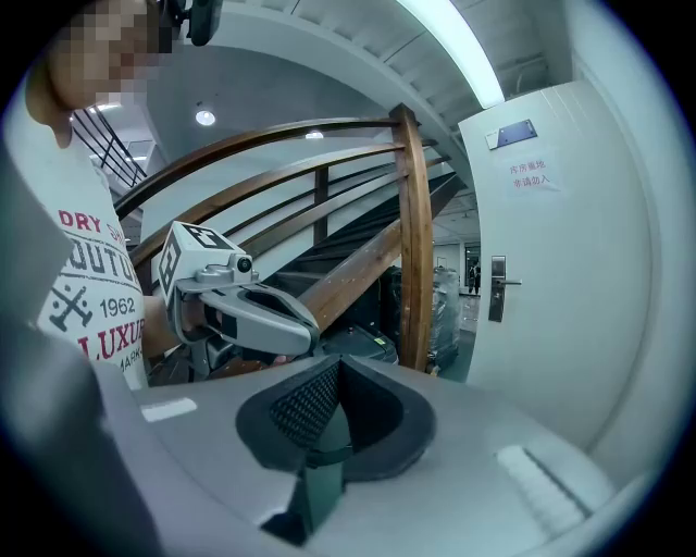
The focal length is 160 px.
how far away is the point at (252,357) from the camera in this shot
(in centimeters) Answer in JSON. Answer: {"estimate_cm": 15.2}
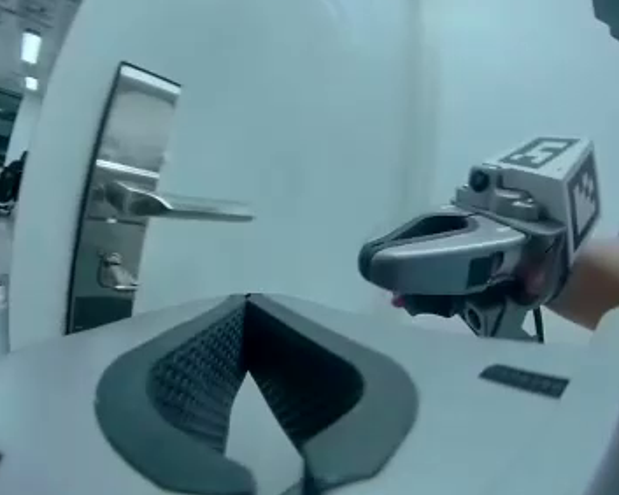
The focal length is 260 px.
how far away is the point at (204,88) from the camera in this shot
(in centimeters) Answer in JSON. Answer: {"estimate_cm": 24.9}
